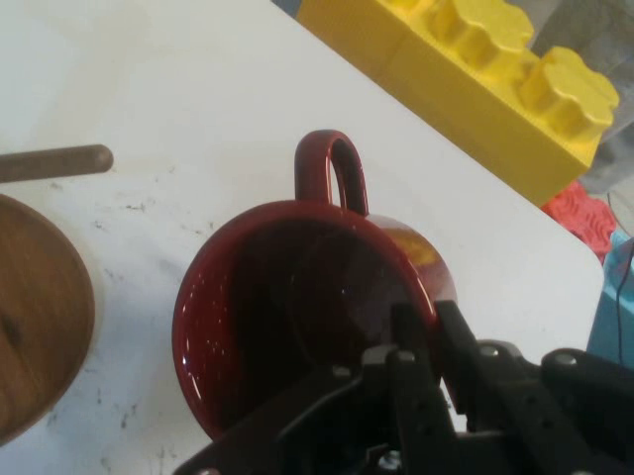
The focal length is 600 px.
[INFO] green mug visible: No.
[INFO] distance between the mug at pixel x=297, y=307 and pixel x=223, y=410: 0.063 m.
